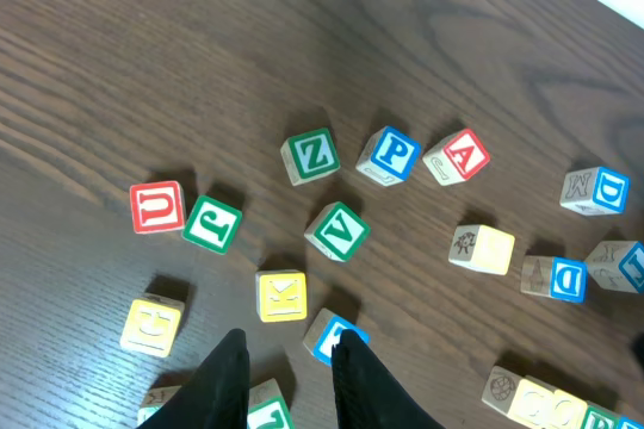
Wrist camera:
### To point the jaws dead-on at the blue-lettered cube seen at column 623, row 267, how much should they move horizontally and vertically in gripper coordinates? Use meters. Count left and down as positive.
[-0.261, 0.096]

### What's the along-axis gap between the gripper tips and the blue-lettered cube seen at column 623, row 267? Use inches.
7.1

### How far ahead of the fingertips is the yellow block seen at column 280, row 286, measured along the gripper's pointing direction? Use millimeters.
135

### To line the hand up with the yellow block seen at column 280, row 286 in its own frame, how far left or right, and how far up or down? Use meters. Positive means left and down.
[0.004, 0.081]

